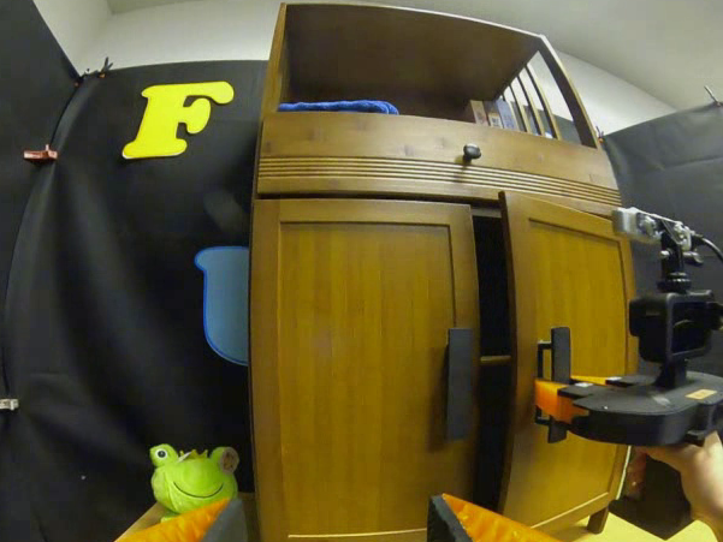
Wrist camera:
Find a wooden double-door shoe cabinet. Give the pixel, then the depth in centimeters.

(362, 248), 46.9 cm

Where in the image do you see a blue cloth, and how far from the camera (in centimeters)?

(351, 106), 57.3 cm

